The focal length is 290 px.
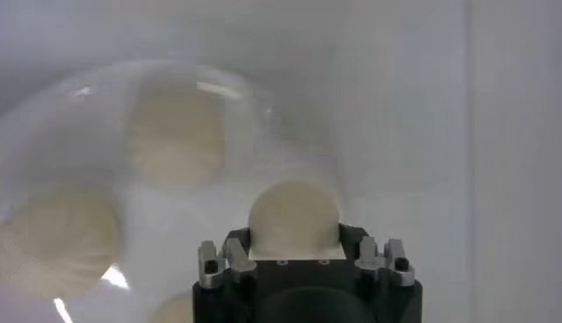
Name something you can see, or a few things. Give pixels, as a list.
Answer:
- baozi (292,215)

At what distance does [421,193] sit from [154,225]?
29.3 cm

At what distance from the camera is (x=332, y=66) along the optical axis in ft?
1.017

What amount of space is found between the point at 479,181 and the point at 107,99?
0.424 metres

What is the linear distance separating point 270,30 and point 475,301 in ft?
1.359

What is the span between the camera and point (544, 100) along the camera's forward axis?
399mm

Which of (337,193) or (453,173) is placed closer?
(337,193)

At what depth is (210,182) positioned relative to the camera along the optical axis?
0.270 meters

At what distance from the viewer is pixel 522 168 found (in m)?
0.388

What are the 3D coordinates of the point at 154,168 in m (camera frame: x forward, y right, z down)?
(0.255, -0.114, 0.002)

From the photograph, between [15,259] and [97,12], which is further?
[97,12]

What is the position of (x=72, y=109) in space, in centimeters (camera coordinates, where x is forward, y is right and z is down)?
(22.5, -16.6, -4.5)

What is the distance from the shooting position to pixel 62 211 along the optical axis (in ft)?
0.761

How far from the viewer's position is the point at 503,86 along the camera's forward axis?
378 millimetres

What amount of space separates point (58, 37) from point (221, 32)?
136 mm

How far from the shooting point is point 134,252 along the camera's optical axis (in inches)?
10.00

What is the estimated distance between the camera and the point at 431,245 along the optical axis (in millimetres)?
349
